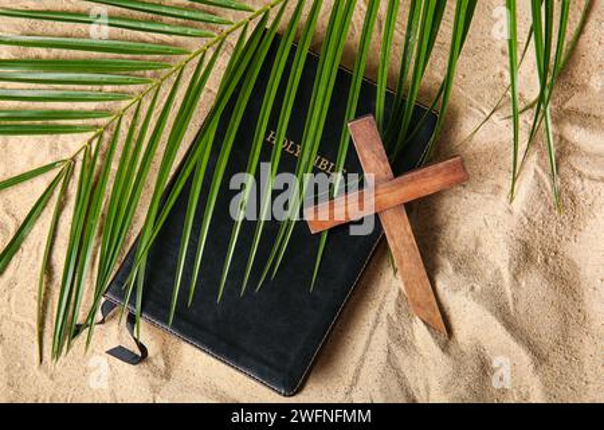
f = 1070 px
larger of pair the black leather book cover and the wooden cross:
black leather book cover
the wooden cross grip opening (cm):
11.2
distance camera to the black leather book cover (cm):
77.5
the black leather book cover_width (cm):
14.1
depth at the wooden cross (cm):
75.0
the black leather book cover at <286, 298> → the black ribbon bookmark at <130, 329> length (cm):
11.8
